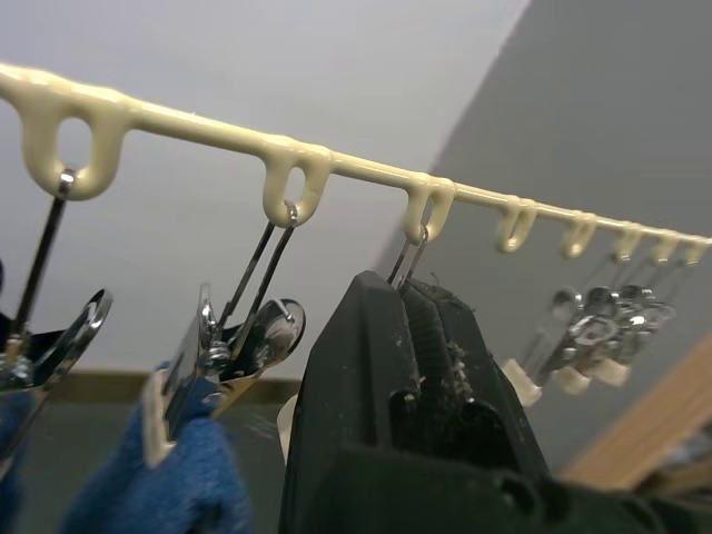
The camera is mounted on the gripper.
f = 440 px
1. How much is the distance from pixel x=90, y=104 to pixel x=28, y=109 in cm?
1.2 cm.
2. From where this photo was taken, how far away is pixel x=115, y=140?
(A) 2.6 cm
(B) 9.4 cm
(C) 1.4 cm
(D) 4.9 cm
(B)
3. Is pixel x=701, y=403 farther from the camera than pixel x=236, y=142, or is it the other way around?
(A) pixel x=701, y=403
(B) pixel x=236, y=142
(A)
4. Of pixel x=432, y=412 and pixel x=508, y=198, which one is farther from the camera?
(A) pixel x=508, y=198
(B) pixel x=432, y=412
(A)
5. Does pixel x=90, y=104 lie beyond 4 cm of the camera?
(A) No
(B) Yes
(B)
